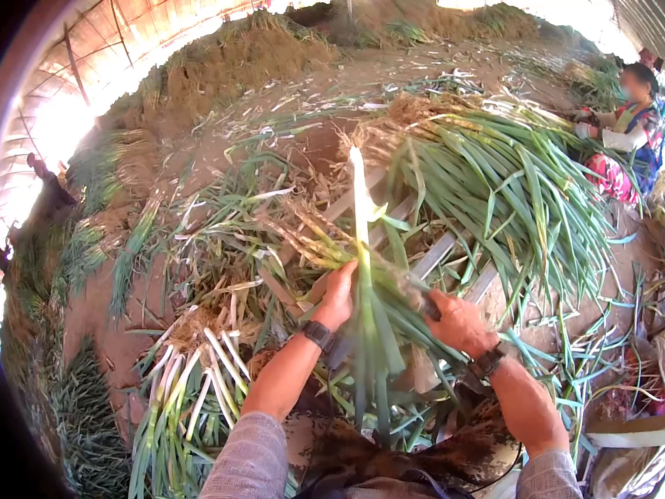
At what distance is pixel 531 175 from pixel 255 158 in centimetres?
152.7

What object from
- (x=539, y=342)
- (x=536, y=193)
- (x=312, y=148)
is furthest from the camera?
(x=312, y=148)

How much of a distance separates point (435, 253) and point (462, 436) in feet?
1.632

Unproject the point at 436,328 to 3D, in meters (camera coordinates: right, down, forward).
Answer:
(0.176, 0.138, 0.399)

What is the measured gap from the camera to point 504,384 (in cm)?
28.6

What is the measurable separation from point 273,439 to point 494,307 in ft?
3.036

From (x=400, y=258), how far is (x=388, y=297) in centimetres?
13.5

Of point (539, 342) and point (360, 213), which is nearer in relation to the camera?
point (360, 213)

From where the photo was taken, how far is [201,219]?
1.418 metres

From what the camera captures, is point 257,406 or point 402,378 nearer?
point 257,406

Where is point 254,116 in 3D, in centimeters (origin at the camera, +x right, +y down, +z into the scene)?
(-70.3, -111.3, 190.0)

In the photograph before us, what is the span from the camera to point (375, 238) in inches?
28.56

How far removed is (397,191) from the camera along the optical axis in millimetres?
1156

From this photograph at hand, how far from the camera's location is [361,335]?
0.518m

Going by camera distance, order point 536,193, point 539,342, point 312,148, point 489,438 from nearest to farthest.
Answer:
point 489,438
point 536,193
point 539,342
point 312,148

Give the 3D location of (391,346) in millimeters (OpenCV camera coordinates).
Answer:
(120, 205, 501)

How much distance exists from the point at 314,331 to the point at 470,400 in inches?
19.03

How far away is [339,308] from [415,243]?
27.10 inches

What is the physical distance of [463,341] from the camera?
35.6 cm

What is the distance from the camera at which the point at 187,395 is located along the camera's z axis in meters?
0.693

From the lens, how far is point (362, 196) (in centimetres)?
57.8

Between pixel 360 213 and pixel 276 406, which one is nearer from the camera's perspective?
pixel 276 406

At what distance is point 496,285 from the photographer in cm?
87.4
